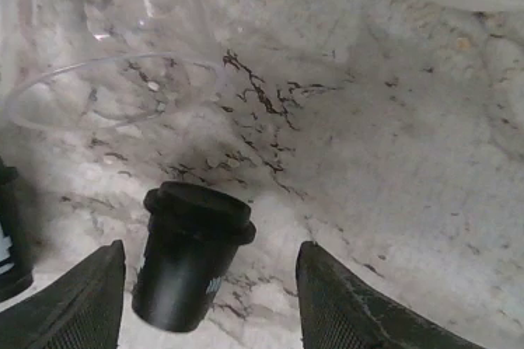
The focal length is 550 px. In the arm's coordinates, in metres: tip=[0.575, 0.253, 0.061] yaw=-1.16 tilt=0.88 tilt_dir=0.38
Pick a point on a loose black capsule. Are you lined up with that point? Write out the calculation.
Loose black capsule: pixel (188, 255)
Going straight down, the gripper lands at: (198, 254)
Gap right in the image ≈ -0.004 m
Gap up in the image ≈ -0.001 m
Image right, in the arm's axes = (cos(yaw), sin(yaw)) = (cos(-1.16), sin(-1.16)) = (0.399, -0.917)
Image up, in the arm's axes = (-sin(yaw), cos(yaw)) = (0.917, 0.399)
Move = gap right · image right + gap up · image up = -0.004 · (0.399, -0.917) + (-0.001) · (0.917, 0.399) = (-0.003, 0.003) m
Goal = tip + move = (0.575, 0.253) + (-0.003, 0.003) = (0.572, 0.256) m
Length of the move = √((-0.003)² + 0.003²) = 0.004 m
Lined up (within 0.02 m)? 0.004 < 0.02, so yes
